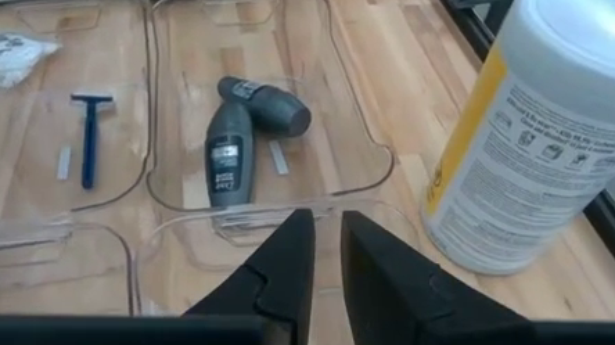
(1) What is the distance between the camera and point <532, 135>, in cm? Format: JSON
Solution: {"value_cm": 26.5}
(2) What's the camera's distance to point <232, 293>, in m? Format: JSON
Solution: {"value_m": 0.066}
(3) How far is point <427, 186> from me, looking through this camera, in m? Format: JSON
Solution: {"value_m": 0.438}
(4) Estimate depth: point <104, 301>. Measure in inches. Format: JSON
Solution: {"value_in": 13.6}
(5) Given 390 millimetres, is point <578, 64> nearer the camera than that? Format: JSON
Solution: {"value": true}
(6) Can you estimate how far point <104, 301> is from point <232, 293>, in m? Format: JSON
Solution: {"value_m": 0.325}
